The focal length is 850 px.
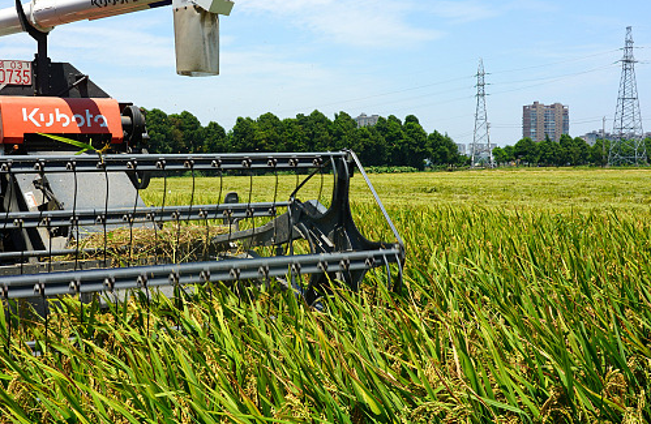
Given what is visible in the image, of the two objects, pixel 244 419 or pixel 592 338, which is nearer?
pixel 244 419

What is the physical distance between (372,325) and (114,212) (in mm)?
1794

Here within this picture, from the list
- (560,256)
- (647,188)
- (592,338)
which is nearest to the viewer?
(592,338)

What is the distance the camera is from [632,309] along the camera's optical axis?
343 cm

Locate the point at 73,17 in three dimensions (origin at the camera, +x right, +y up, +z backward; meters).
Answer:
(-2.11, 1.63, -6.98)

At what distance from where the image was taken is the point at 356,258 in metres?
3.98

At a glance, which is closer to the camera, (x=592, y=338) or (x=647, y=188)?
(x=592, y=338)

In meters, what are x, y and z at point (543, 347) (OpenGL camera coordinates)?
(0.71, -0.44, -2.82)

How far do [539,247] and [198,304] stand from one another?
3.71m

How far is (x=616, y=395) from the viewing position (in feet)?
8.18

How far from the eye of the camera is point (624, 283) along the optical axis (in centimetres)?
358

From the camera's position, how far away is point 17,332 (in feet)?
9.89

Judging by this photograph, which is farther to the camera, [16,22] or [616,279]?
[16,22]

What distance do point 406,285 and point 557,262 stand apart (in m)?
1.90

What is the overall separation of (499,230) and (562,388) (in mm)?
5146

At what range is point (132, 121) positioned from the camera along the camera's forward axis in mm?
6397

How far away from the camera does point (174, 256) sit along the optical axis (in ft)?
13.7

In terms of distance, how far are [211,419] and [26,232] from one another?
2835 mm

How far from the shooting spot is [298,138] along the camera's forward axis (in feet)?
210

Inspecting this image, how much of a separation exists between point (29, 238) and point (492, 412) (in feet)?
10.9

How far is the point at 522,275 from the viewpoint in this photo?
461 centimetres

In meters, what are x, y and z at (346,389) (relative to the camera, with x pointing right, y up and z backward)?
(0.06, -0.51, -2.44)

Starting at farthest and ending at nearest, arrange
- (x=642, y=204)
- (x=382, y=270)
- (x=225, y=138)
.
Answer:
(x=225, y=138) > (x=642, y=204) > (x=382, y=270)
